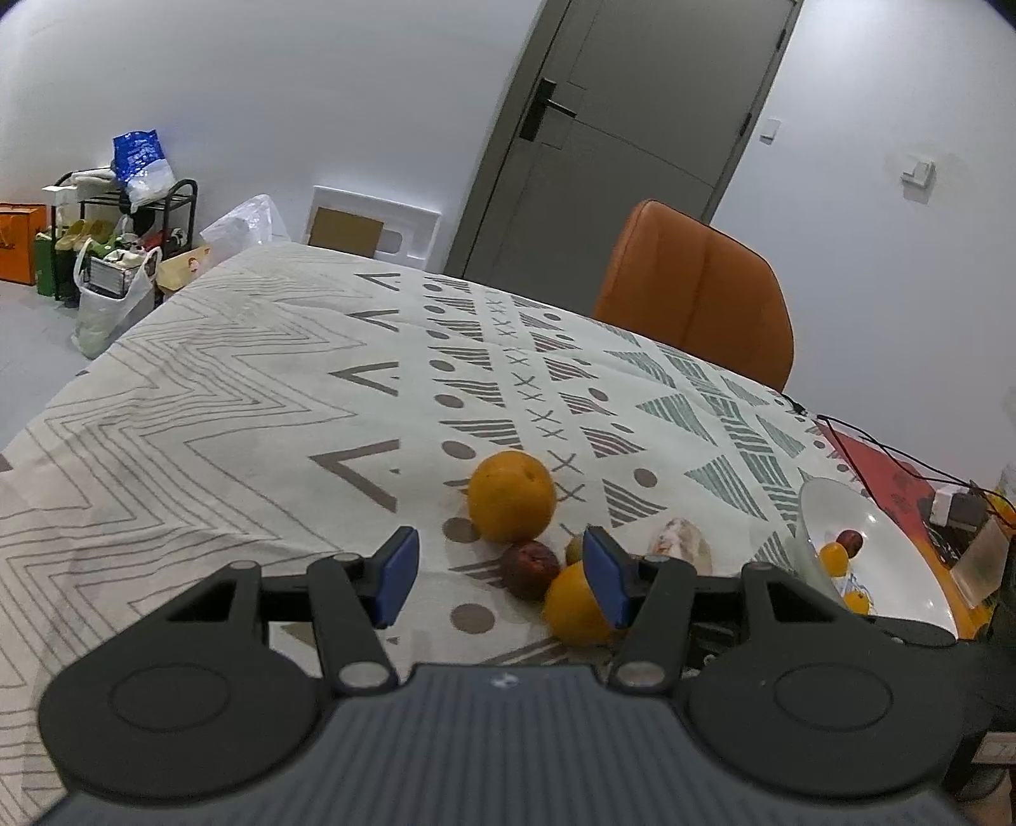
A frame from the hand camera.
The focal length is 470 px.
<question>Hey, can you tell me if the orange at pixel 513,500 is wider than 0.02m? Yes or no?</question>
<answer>yes</answer>
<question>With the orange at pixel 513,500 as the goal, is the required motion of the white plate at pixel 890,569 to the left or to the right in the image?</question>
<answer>left</answer>
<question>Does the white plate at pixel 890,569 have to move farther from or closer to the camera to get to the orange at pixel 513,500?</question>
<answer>closer</answer>
